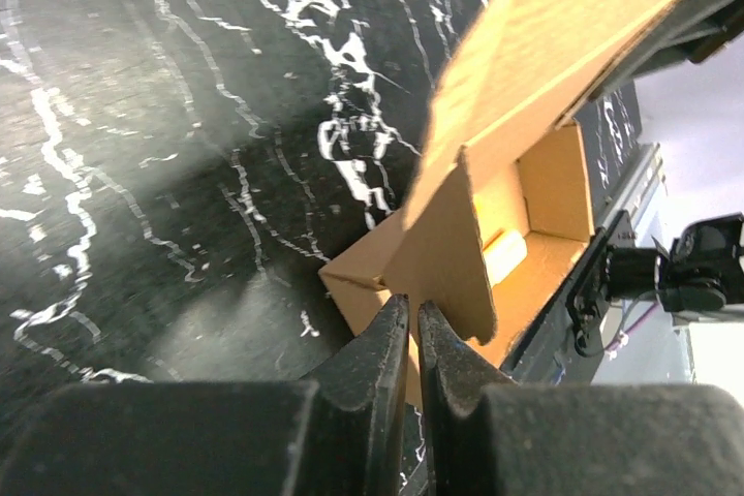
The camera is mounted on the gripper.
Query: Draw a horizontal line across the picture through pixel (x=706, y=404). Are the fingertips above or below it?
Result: above
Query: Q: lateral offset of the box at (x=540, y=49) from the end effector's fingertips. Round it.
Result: 3 centimetres to the right
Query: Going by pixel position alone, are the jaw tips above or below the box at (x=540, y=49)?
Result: below
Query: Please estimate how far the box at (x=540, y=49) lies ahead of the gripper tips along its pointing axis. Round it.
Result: 3 centimetres
